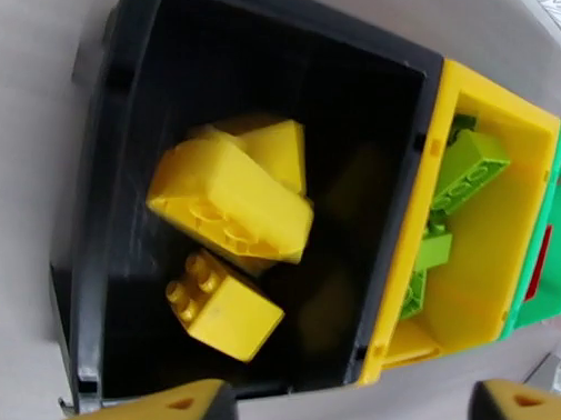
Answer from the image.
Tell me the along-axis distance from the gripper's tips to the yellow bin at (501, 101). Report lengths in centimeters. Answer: 13.6 centimeters.
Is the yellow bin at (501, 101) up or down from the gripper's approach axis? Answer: Up.
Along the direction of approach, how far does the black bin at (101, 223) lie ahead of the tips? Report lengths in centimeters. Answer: 3.2 centimeters.
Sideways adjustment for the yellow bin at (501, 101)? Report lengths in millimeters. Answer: 72 millimeters right.
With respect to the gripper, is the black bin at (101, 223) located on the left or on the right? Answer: Left.
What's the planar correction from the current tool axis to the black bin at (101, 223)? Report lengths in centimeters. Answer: 6.1 centimeters left, 2.7 centimeters up.
